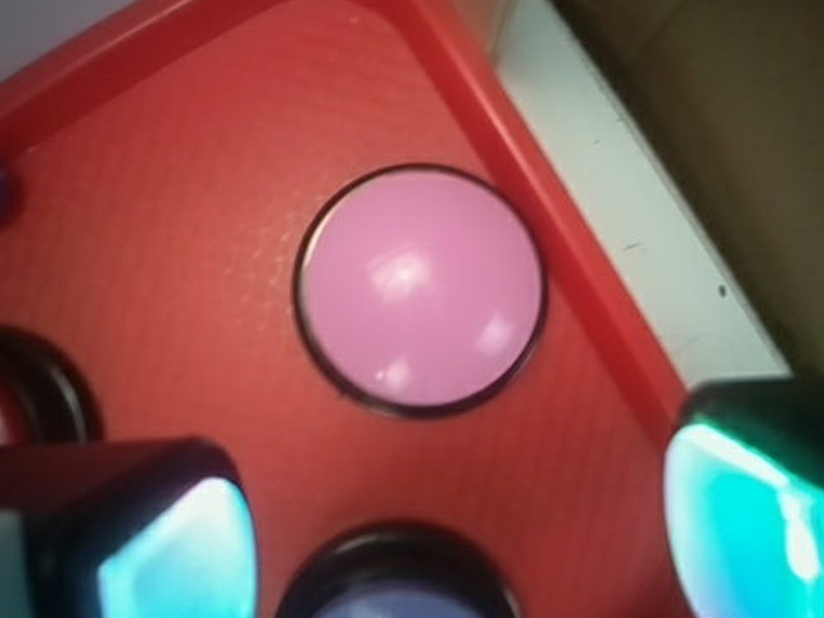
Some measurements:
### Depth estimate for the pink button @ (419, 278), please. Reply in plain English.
Approximately 168 millimetres.

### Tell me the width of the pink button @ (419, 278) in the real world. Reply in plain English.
Around 75 millimetres across.

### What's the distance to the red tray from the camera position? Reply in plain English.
197 millimetres or so.

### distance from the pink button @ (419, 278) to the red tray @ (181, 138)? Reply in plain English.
They're about 105 millimetres apart.

